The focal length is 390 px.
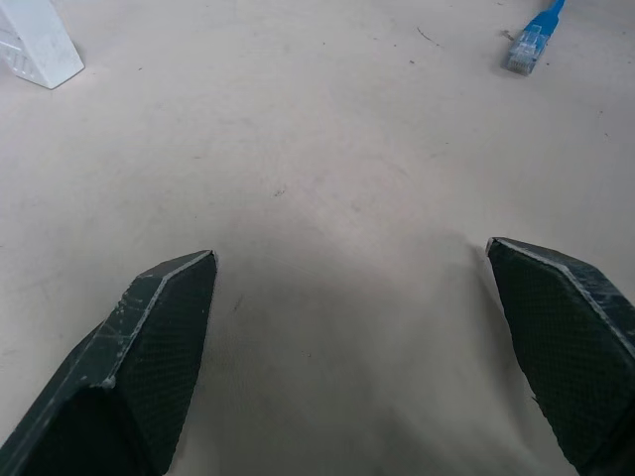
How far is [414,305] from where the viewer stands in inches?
3.93

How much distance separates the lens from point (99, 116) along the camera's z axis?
0.466ft

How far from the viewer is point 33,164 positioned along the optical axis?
129 mm

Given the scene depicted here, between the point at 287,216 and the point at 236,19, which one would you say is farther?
the point at 236,19

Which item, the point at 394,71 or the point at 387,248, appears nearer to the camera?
the point at 387,248

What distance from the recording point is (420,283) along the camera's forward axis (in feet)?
0.34

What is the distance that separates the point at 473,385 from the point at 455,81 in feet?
0.37

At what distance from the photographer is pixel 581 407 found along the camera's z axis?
65 millimetres

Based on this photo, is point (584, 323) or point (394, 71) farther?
point (394, 71)

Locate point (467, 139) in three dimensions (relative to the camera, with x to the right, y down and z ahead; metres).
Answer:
(0.051, -0.034, 0.132)

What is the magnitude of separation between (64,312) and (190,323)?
0.144ft

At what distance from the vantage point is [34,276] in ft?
0.35

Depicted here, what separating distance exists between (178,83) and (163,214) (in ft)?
0.21

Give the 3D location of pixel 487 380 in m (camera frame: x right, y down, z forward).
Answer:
(0.039, 0.032, 0.089)

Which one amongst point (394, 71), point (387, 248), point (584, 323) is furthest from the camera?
point (394, 71)

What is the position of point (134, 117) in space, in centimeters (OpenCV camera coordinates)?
(-6.6, -4.4, 14.1)

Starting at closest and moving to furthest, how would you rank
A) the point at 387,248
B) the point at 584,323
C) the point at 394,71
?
the point at 584,323 → the point at 387,248 → the point at 394,71

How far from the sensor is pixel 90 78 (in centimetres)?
15.5

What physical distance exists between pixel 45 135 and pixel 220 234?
3.19 inches

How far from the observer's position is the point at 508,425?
0.08m

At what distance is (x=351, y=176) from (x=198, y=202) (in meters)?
0.05

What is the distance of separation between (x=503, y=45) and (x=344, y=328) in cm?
14.3

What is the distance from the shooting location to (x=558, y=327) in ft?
0.24
